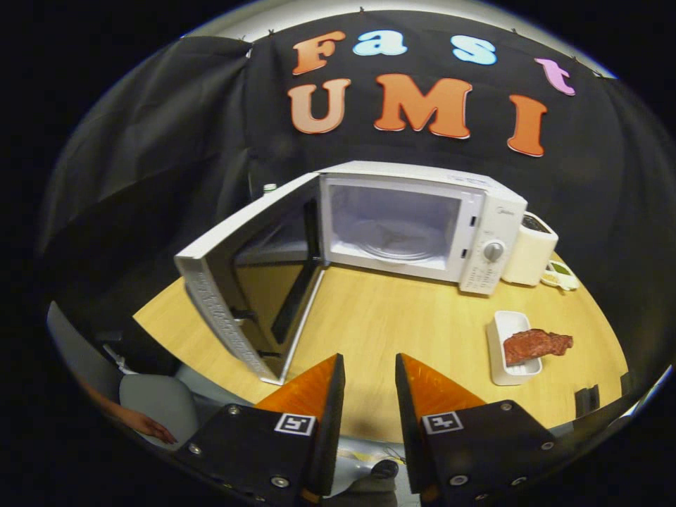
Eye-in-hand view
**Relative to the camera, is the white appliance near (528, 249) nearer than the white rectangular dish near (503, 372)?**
no

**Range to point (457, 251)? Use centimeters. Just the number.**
41

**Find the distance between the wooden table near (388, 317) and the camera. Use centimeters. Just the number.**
41

